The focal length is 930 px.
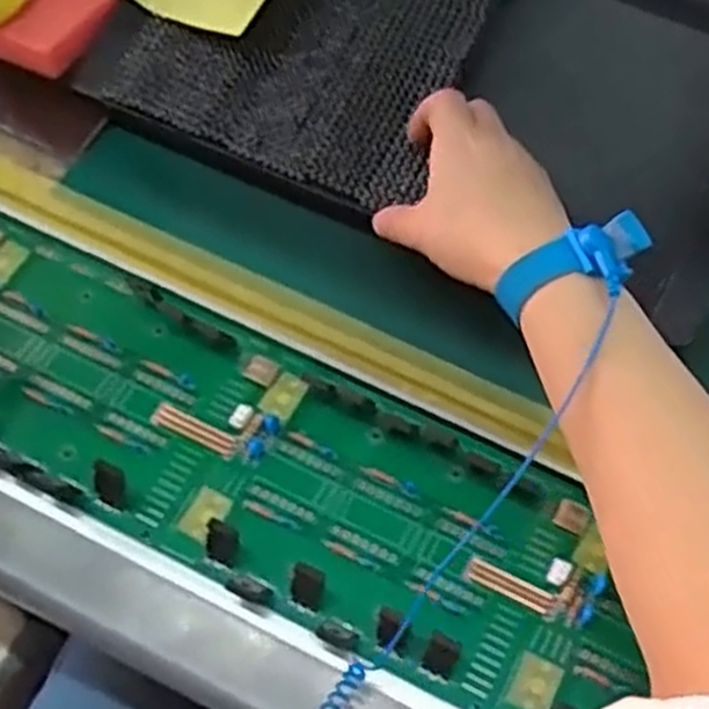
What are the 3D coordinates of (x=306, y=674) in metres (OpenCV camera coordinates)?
(-0.021, 0.147, 0.423)

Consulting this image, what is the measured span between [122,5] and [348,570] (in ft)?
1.140

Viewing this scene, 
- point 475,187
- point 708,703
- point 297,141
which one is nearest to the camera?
point 708,703

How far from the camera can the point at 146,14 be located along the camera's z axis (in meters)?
0.550

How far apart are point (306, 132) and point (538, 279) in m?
0.188

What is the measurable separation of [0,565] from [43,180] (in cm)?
21.5

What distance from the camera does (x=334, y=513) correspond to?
1.516 feet

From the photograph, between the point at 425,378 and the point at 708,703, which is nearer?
the point at 708,703

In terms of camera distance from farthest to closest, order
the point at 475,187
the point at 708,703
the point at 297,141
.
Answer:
the point at 297,141 > the point at 475,187 > the point at 708,703

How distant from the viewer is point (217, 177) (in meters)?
0.531

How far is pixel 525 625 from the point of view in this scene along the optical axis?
1.404 feet

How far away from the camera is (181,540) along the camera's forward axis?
45.8 centimetres

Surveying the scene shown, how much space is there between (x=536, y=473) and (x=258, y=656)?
6.20 inches

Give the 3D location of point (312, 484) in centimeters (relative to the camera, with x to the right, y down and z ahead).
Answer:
(-1.9, 6.6, 46.9)

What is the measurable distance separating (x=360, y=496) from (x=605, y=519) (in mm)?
139

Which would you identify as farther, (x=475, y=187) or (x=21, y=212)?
(x=21, y=212)

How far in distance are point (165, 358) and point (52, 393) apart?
5.8cm

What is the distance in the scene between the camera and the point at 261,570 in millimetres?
451

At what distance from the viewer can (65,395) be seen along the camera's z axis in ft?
1.635

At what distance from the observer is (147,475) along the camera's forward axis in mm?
474

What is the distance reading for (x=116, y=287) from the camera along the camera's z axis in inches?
20.53

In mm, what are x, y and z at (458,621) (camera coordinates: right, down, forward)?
(50, 126, 429)
